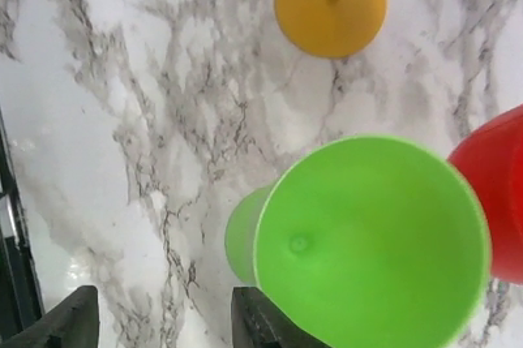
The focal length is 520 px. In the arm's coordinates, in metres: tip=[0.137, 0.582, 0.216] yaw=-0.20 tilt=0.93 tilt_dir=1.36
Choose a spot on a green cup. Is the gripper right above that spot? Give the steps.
Green cup: at (367, 243)
Spot straight below the gripper: (169, 272)
Error right in the picture: about 0.094 m
Error up in the picture: about 0.016 m
Picture right, in the arm's axes = (cos(yaw), sin(yaw)) = (cos(-0.20), sin(-0.20)) = (0.980, -0.199)
Picture up, in the arm's axes = (-sin(yaw), cos(yaw)) = (0.199, 0.980)
Move = error right * picture right + error up * picture up = 0.094 * (0.980, -0.199) + 0.016 * (0.199, 0.980) = (0.095, -0.003) m
Target = tip + move = (0.137, 0.582) + (0.095, -0.003) = (0.232, 0.579) m
Distance to move = sqrt(0.095^2 + (-0.003)^2) = 0.095 m
Lined up (within 0.02 m)? 0.095 >= 0.02, so no
